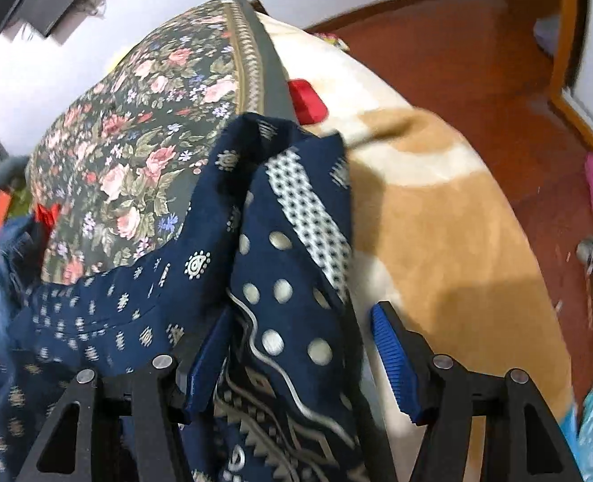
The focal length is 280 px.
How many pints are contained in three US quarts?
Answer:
Three US quarts contain six US pints.
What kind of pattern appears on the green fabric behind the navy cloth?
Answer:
The green fabric bears a floral pattern that includes pink flowers.
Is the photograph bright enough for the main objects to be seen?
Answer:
Yes, the lighting is sufficient for the main objects to be seen.
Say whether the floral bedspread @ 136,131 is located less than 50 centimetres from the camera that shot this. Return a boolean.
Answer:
true
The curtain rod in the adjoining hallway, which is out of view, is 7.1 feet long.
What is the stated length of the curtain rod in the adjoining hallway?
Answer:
The curtain rod is stated to be 7.1 feet long.
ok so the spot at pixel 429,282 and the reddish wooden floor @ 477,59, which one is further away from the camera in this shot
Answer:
the reddish wooden floor @ 477,59
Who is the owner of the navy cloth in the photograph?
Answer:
The photograph does not indicate who owns the navy cloth.
